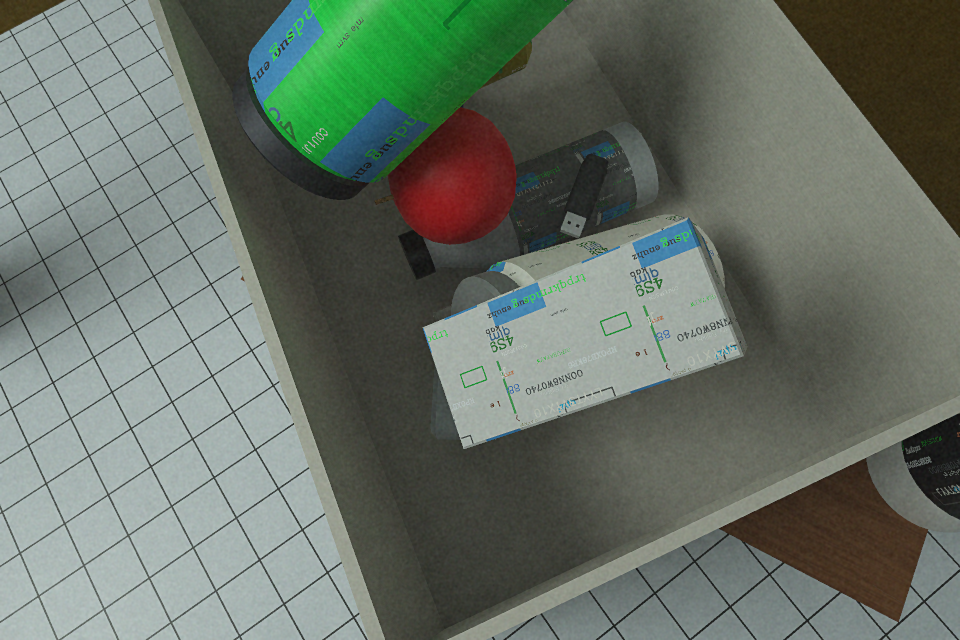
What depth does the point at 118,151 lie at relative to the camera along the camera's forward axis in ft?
1.666

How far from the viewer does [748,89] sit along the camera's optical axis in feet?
1.139

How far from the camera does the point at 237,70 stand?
461mm

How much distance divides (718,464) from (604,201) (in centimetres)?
17.0

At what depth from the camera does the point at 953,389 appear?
11.66 inches

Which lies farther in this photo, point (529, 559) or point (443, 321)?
point (529, 559)

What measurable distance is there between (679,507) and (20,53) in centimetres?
59.0

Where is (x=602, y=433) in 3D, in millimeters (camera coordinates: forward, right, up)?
(414, 73, -68)

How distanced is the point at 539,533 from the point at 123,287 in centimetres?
31.9

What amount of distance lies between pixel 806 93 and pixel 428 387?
0.258 meters

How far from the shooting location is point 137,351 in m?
0.452

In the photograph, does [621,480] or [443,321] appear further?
[621,480]

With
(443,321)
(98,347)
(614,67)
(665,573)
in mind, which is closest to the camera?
(443,321)

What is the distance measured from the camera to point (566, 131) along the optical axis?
0.490 metres

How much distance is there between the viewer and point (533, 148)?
0.486 metres

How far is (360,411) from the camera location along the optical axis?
1.390 feet

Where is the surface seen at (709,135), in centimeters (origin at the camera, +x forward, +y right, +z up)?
(40.1, 13.3, 10.7)

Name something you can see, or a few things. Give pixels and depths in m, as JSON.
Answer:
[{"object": "box", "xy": [586, 335], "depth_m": 0.225}, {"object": "jar", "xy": [371, 80], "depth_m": 0.278}]
